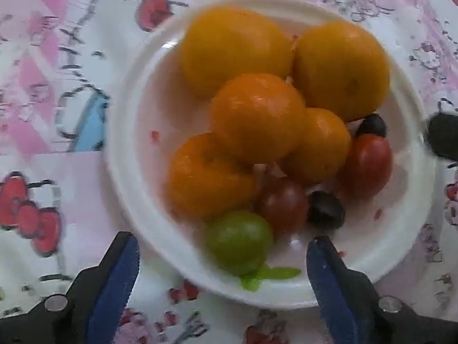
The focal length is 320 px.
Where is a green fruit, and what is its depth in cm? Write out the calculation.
Pixel: (238, 240)
Opposite edges: (204, 231), (269, 253)
Size in the image = √((269 − 204)² + (253 − 231)²) = 69 px
Physical size ≈ 3.3 cm
Depth = focal length × physical size ÷ size in the image = 320 × 3.3 ÷ 69 = 15.3 cm
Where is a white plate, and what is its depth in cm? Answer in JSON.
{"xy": [142, 94], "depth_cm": 18.0}
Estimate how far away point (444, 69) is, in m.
0.211
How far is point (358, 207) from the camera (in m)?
0.183
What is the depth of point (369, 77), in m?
0.163
